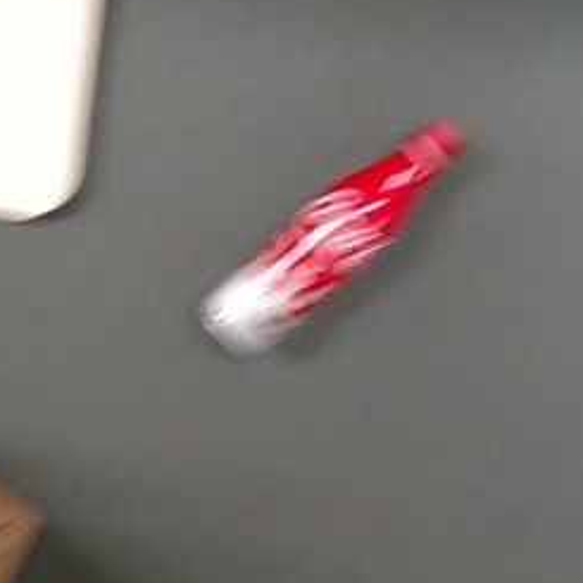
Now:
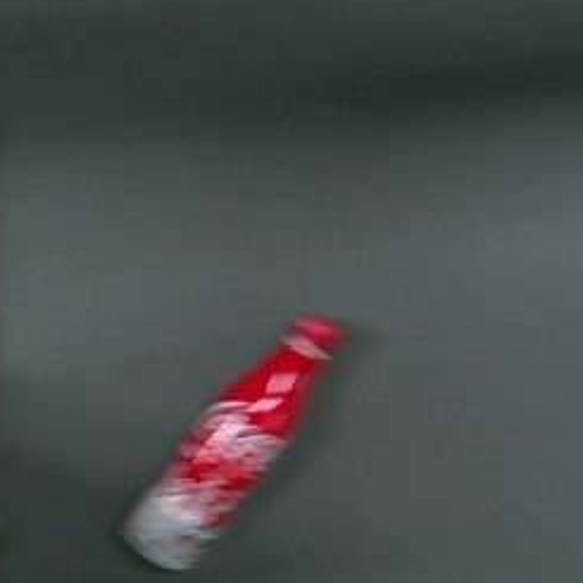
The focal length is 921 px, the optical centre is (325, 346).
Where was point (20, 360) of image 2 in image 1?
[128, 117]
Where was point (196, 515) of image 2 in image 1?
[282, 301]
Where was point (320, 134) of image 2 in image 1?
out of view
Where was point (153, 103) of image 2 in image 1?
out of view
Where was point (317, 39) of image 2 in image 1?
out of view
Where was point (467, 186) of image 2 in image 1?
out of view
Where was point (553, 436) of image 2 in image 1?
out of view
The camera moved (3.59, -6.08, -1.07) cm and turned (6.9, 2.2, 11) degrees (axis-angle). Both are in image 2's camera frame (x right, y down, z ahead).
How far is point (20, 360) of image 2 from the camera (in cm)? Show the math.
Match in image 1: (128, 117)
Lens distortion: small
Without the rotation = (128, 117) rotated by (-6.9, -2.2, -11) degrees = (66, 274)
Parallax in y = 274 - 360 = -86 px
Pixels from centre = 274 - 346 = -72 px
Depth = (focal length × move down - pixels from centre × move ahead) / parallax = (921 × (-6.08) - (-72) × (-1.07)) / (-86) = (-5599.68 - 77.04) / (-86) = -5676.72 / (-86) = 66.0 cm
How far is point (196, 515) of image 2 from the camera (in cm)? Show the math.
Match in image 1: (282, 301)
Lens distortion: small
Without the rotation = (282, 301) rotated by (-6.9, -2.2, -11) degrees = (249, 424)
Parallax in y = 424 - 515 = -91 px
Pixels from centre = 424 - 346 = 78 px
Depth = (focal length × move down - pixels from centre × move ahead) / parallax = (921 × (-6.08) - 78 × (-1.07)) / (-91) = (-5599.68 - (-83.46)) / (-91) = -5516.22 / (-91) = 60.6 cm
